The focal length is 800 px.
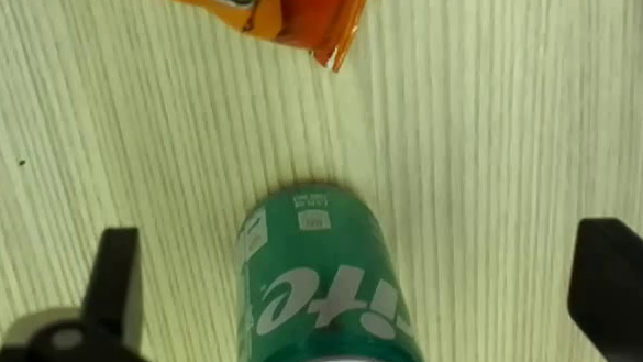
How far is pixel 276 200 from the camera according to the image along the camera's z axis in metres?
0.300

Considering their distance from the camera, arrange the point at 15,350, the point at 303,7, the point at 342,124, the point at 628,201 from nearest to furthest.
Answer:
the point at 15,350, the point at 303,7, the point at 342,124, the point at 628,201

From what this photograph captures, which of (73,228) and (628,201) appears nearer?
(73,228)

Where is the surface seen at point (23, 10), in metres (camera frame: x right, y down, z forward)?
(-0.102, -0.059, 0.264)

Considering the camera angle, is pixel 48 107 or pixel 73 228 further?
pixel 73 228

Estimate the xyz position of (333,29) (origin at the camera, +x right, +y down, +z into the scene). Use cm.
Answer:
(0.3, -4.9, 25.9)

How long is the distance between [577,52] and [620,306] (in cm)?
16.8

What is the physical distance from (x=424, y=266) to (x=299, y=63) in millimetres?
102

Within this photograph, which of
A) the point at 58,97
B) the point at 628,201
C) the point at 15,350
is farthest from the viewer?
the point at 628,201

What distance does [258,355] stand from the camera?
0.774ft

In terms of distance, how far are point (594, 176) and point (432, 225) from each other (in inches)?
2.47

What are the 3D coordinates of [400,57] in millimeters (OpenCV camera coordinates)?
(27, -44, 291)

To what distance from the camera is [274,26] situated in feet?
0.770

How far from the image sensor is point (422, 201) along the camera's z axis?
0.320 meters

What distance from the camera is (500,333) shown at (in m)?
0.354

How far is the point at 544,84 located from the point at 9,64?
0.192 meters

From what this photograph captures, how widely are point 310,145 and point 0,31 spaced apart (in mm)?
119

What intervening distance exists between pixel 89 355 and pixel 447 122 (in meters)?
0.219

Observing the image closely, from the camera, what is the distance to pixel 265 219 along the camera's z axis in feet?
0.961

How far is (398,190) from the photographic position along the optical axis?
31.6cm

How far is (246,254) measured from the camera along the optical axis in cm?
29.1

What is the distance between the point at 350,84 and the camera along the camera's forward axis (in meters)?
0.293

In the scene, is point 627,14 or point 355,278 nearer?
point 355,278
